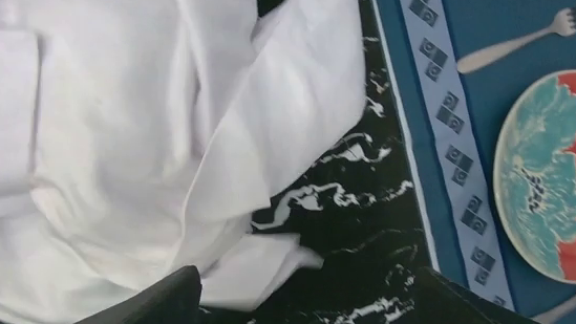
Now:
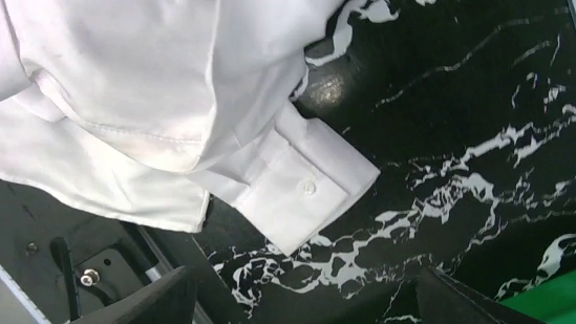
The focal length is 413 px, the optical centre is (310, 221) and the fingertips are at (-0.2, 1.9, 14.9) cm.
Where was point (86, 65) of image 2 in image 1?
[97, 197]
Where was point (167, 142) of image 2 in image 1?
[135, 263]
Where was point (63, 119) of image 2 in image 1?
[3, 218]
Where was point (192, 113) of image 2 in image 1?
[161, 244]
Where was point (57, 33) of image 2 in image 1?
[80, 167]
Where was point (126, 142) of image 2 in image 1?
[98, 257]
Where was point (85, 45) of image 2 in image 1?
[100, 183]
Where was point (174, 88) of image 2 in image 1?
[153, 223]
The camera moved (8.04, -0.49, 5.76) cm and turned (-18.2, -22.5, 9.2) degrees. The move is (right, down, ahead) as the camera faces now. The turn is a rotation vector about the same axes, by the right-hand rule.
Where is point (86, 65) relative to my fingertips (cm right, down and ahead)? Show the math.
Same point in image 1: (97, 197)
Lens distortion: small
Without the rotation = (97, 197) rotated by (18.2, 22.5, -9.2) degrees = (258, 89)
Shift in x = 258 − 86 = 172 px
Pixels from centre = 258 − 310 = -52 px
Depth = (focal length × move right − pixels from centre × move ahead) / shift = (413 × 8.04 − (-52) × 5.76) / 172 = (3320.52 − (-299.52)) / 172 = 3620.04 / 172 = 21.0 cm
Right of the camera ≈ -11.6 cm
Down from the camera ≈ -8.1 cm
Offset = (right, down, depth) − fingertips = (-11.6, -8.1, 21.0) − (-0.2, 1.9, 14.9) = (-11.4, -10.0, 6.1) cm
Between the fingers? no
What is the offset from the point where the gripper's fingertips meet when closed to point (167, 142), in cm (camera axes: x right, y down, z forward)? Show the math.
Same point in image 1: (135, 263)
Lens distortion: small
Without the rotation = (135, 263) rotated by (18.2, 22.5, -9.2) degrees = (304, 144)
Shift in x = 304 − 167 = 137 px
Pixels from centre = 304 − 310 = -6 px
Depth = (focal length × move right − pixels from centre × move ahead) / shift = (413 × 8.04 − (-6) × 5.76) / 137 = (3320.52 − (-34.56)) / 137 = 3355.08 / 137 = 24.5 cm
Right of the camera ≈ -8.6 cm
Down from the camera ≈ -4.8 cm
Offset = (right, down, depth) − fingertips = (-8.6, -4.8, 24.5) − (-0.2, 1.9, 14.9) = (-8.4, -6.7, 9.6) cm
Between the fingers? no
